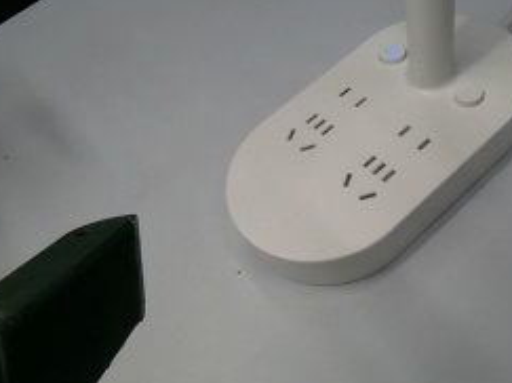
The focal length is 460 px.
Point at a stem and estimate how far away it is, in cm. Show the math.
Position in the image: (426, 7)
Endpoints: (407, 15), (454, 15)
Size in the image = 454 − 407 = 47 px
True size ≈ 2.1 cm
Distance from the camera = focal length × true size ÷ size in the image = 460 × 2.1 ÷ 47 = 20.6 cm
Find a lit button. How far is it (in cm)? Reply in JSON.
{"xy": [392, 51], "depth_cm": 25.4}
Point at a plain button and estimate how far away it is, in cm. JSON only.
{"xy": [466, 97], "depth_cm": 22.5}
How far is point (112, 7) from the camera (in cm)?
41.2
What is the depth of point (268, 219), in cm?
21.6
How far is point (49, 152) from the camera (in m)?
0.327
